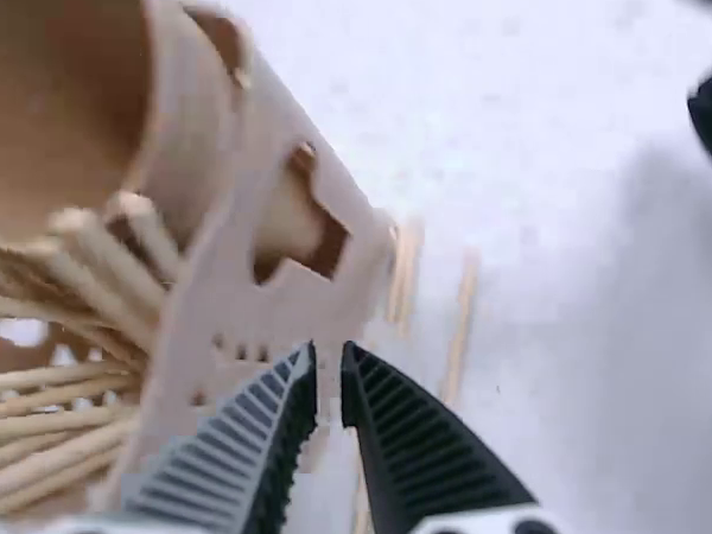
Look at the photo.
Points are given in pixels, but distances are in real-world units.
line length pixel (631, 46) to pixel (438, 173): 10 cm.
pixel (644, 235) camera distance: 25 cm.
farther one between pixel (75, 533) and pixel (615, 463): Pixel (615, 463).
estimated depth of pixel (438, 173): 27 cm.
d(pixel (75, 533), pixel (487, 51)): 26 cm.
